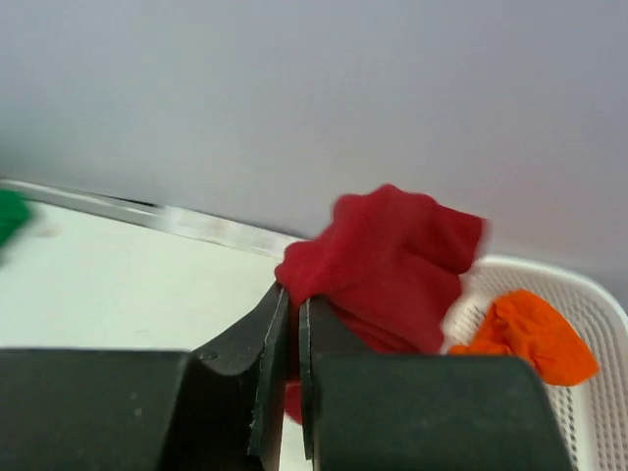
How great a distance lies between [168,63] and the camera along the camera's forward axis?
0.427 meters

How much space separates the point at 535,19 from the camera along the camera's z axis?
0.295 m

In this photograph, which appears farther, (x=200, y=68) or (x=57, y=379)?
(x=200, y=68)

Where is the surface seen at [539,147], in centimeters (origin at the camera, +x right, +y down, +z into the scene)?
(23.1, -9.6, 39.1)

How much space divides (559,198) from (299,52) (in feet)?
1.097

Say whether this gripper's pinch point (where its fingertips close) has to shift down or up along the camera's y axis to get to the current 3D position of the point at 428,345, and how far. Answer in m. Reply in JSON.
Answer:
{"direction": "down", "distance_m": 0.024}

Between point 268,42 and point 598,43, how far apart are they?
0.921ft

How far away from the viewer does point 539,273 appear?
540 millimetres

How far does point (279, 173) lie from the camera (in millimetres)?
541

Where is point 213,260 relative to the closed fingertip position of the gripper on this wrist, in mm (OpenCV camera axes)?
(-163, 16, 497)

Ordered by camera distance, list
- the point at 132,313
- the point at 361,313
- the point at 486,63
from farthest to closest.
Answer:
the point at 132,313, the point at 486,63, the point at 361,313

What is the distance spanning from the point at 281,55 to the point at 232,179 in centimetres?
24.1

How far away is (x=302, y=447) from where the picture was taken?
7.1 cm

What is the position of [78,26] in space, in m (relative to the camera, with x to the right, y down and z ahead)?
(-0.258, -0.235, 0.416)

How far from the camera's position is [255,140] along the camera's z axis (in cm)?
49.8

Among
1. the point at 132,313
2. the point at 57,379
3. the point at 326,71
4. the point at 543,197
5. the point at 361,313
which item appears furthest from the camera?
the point at 132,313

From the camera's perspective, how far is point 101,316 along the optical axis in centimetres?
59.2

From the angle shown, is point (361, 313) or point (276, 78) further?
point (276, 78)

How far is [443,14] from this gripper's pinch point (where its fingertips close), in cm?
28.1

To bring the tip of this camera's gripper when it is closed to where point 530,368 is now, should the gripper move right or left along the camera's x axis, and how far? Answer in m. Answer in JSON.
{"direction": "right", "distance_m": 0.026}

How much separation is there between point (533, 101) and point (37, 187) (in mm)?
844

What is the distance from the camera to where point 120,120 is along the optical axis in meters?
0.534

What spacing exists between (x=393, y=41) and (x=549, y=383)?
0.473m

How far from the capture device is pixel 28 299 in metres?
0.605

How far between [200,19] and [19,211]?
52.5 cm

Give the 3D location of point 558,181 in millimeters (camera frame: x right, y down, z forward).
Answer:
(270, -67, 421)

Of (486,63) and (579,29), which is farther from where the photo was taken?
(486,63)
